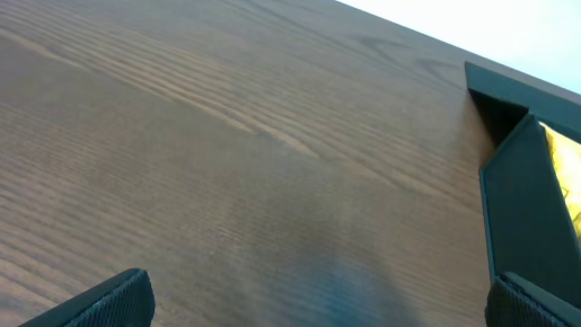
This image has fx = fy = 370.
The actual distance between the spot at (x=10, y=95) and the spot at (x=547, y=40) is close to 0.66 metres.
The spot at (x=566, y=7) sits 0.49 metres from the camera.
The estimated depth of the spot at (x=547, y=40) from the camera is 0.52 metres.
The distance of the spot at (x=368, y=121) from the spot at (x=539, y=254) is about 0.20 metres.
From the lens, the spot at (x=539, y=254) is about 0.23 metres away.
